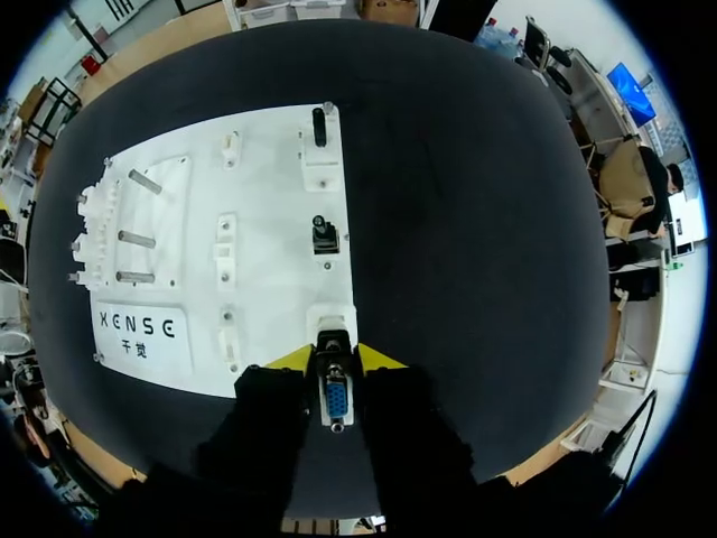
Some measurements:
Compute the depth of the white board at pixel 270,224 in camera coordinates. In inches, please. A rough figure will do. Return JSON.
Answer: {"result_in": 7}
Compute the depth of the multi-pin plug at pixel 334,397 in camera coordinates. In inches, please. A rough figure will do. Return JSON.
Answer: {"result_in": 4}
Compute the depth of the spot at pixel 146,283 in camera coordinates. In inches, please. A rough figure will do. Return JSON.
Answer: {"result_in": 6}
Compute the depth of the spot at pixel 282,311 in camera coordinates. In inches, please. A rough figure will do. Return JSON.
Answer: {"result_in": 6}
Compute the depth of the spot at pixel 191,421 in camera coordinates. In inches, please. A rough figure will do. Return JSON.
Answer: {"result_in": 6}
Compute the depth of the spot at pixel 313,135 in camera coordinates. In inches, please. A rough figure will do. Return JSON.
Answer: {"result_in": 6}
